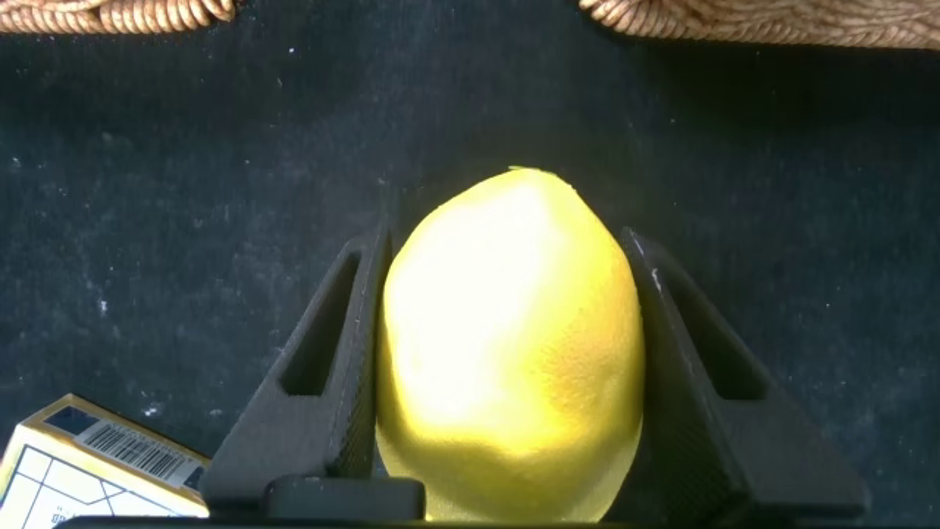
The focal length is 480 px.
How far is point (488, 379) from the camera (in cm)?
9.0
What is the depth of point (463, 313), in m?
0.094
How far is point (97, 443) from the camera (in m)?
0.132
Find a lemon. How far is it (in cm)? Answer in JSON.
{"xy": [510, 360], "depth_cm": 9.0}
